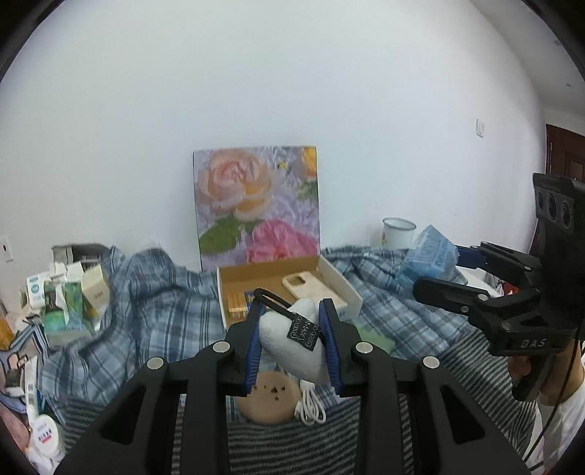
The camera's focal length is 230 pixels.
estimated depth of the spot at pixel (431, 124) (centimetres): 62
d(the spot at pixel (207, 265), the spot at pixel (431, 124)) (centimetres): 88
deeper object, the spot at pixel (191, 306) vs the spot at pixel (207, 265): spot at pixel (207, 265)
camera depth of the spot at pixel (375, 294) (centimetres): 45
Euclidean the spot at pixel (191, 306)–the spot at pixel (298, 106) (centimetres): 52
depth of the spot at pixel (195, 323) (centimetres): 36
camera depth of the spot at pixel (288, 275) (centimetres): 51
line length the spot at pixel (195, 323) to the spot at pixel (375, 294) (centimetres): 36
